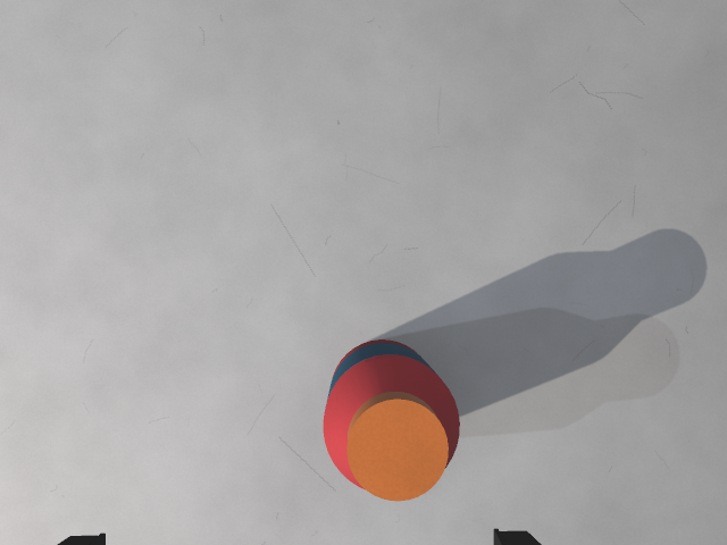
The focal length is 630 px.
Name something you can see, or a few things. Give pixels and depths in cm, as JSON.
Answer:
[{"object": "bottle", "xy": [390, 420], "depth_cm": 18.6}]

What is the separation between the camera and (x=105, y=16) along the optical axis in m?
0.286

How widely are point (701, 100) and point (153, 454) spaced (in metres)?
0.297

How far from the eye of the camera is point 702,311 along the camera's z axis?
11.35 inches

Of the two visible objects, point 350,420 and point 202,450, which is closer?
point 350,420

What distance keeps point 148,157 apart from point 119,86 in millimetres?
34

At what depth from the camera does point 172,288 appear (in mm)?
285

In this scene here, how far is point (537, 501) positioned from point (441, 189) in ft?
0.486

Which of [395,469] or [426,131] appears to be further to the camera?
[426,131]

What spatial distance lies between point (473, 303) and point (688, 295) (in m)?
0.099

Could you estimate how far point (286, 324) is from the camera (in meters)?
0.285

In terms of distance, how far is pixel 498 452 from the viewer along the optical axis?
28.6 centimetres

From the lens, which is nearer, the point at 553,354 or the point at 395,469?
the point at 395,469

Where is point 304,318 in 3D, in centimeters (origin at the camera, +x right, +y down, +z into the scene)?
(-2.6, 2.1, 28.5)

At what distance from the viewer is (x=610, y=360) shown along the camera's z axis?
28.7 cm

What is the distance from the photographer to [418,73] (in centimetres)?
28.8

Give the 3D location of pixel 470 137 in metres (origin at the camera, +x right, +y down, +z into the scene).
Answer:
(0.049, -0.061, 0.288)

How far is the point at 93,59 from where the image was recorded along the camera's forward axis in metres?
0.286
